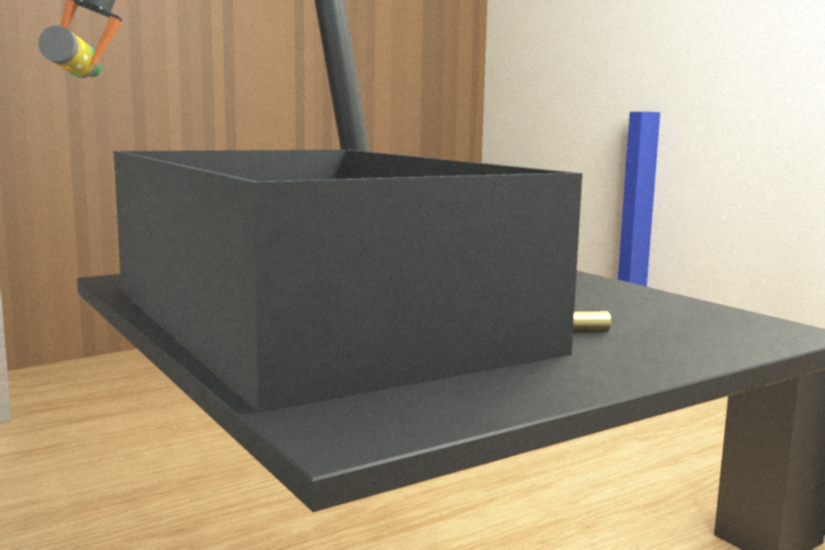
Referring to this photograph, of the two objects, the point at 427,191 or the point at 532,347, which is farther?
the point at 532,347

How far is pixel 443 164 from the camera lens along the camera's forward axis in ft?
3.800

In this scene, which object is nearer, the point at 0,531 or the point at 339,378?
the point at 339,378

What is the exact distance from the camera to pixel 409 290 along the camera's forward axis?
82.9 cm

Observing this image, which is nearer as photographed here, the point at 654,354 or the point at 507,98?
the point at 654,354

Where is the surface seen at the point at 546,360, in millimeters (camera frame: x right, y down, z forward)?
(158, 101, 946)

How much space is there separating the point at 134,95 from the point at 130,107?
54 mm

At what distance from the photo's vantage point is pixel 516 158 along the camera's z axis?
4.514 metres

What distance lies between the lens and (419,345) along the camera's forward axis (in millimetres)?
849

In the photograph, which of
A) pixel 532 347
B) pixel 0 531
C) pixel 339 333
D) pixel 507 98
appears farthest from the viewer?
pixel 507 98

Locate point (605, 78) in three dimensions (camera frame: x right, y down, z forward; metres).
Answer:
(0.964, -0.981, 3.991)

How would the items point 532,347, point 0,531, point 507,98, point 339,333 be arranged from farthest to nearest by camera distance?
point 507,98
point 0,531
point 532,347
point 339,333

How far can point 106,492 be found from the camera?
2.218 metres

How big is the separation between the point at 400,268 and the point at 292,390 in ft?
0.536

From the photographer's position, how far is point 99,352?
3457mm

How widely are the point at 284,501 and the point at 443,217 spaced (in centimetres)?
156.3

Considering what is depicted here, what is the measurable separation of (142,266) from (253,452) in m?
0.492

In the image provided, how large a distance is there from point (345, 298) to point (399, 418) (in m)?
0.130

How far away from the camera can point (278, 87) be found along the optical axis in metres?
3.795

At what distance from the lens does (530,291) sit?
917 millimetres

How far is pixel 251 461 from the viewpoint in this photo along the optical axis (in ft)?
7.980

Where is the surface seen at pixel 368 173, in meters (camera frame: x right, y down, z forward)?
(-0.075, -0.173, 1.355)

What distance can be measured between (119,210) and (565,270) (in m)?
0.697
